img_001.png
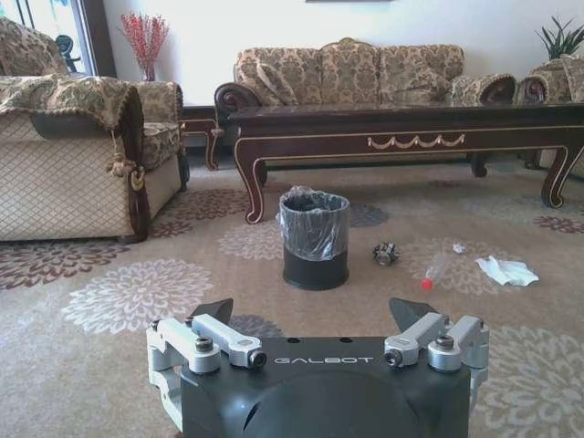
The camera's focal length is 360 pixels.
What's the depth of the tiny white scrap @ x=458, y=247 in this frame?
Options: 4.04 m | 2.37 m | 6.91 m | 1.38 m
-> 1.38 m
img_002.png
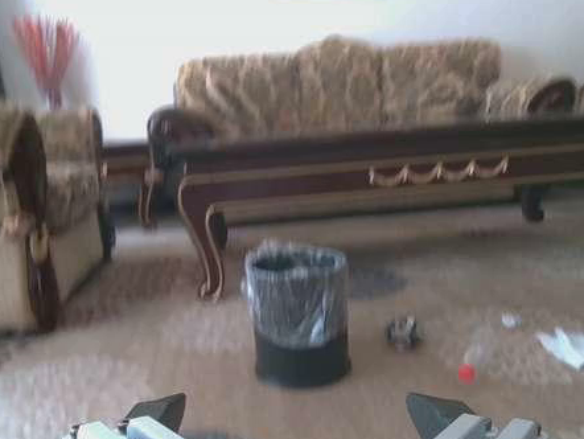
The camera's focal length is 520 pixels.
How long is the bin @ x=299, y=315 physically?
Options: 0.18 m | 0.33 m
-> 0.33 m
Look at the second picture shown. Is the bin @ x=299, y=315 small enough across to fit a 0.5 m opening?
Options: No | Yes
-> Yes
